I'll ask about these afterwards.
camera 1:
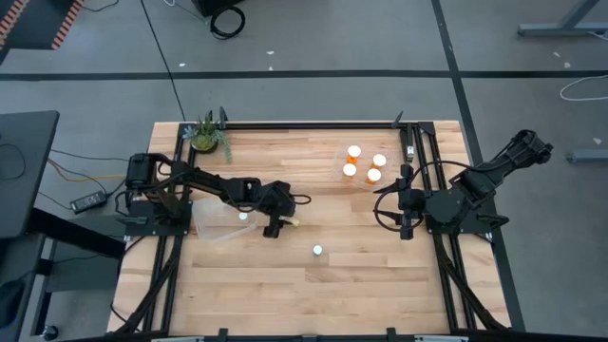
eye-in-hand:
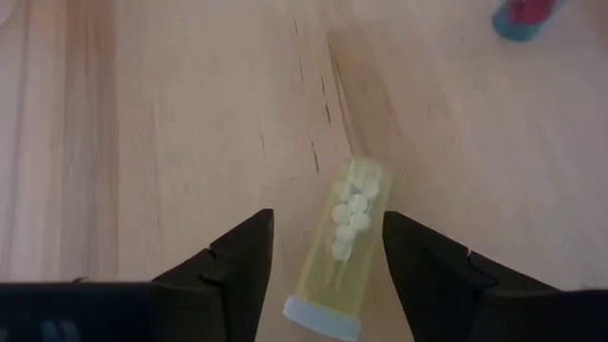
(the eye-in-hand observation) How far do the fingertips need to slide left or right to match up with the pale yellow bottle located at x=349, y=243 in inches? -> right: 0.3
